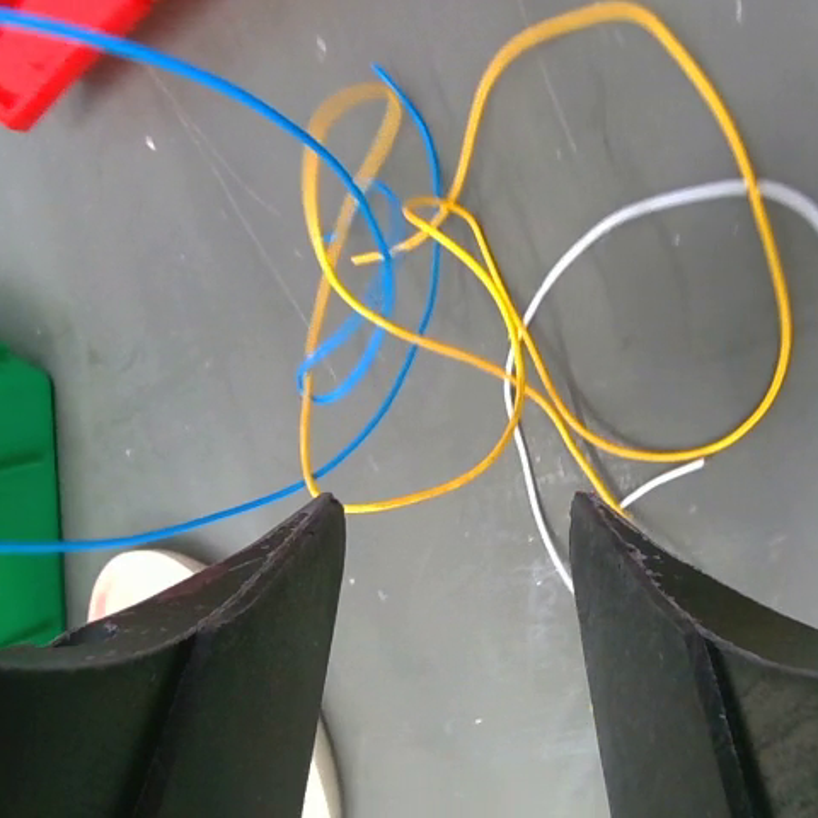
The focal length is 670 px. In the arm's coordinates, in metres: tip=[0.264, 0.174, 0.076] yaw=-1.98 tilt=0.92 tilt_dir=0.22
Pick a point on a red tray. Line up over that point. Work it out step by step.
Red tray: pixel (9, 72)
Going straight down, the gripper lands at: (584, 455)
Error right in the picture ≈ -0.247 m
Error up in the picture ≈ 0.137 m
Picture right, in the arm's axes = (cos(yaw), sin(yaw)) = (cos(-1.98), sin(-1.98)) = (-0.398, -0.917)
Picture up, in the arm's axes = (-sin(yaw), cos(yaw)) = (0.917, -0.398)
Move = error right × picture right + error up × picture up = -0.247 × (-0.398, -0.917) + 0.137 × (0.917, -0.398) = (0.224, 0.172) m
New position = tip + move = (0.264, 0.174) + (0.224, 0.172) = (0.488, 0.346) m
Length of the move = √(0.224² + 0.172²) = 0.282 m
Lined up before moving (within 0.02 m)? 0.282 ≥ 0.02, so no
